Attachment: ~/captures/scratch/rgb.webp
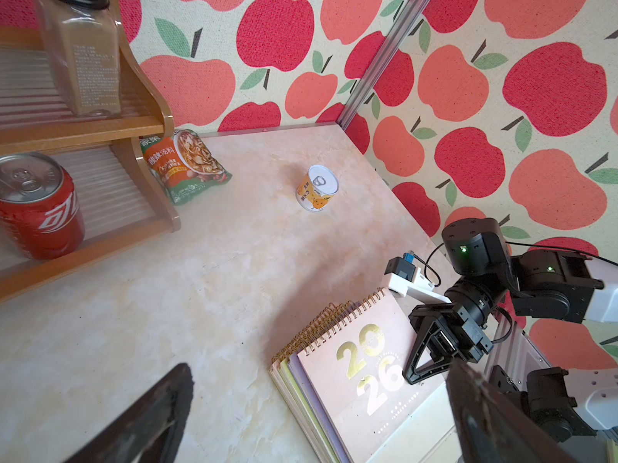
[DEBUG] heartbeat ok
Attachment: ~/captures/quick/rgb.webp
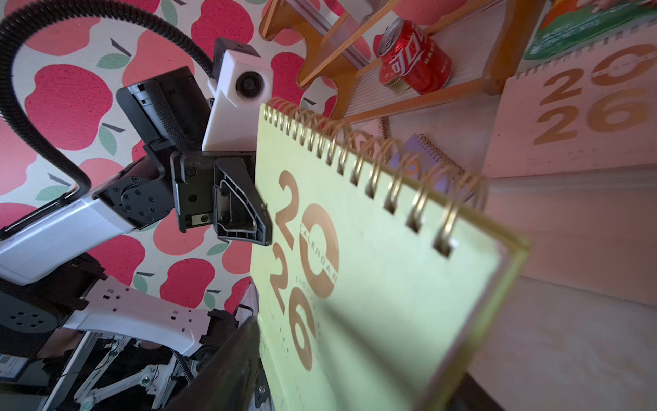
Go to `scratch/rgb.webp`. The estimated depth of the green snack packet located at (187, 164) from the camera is 438 millimeters.
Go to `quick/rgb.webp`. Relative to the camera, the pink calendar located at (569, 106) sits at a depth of 214 millimeters.
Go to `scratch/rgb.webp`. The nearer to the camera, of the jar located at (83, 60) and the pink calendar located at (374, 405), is the jar.
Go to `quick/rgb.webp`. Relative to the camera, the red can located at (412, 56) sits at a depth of 348 millimeters.
